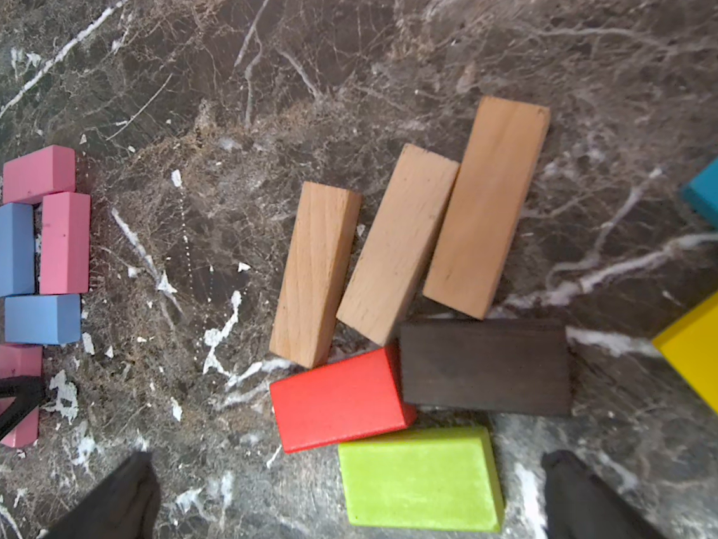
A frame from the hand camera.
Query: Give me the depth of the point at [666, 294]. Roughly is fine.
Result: 6 inches or so.
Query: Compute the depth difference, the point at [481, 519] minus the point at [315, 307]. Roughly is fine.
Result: Just about -1 inch.
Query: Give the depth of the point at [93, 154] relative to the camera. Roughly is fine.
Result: It's about 11 inches away.
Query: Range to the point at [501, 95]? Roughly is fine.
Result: 7 inches, roughly.
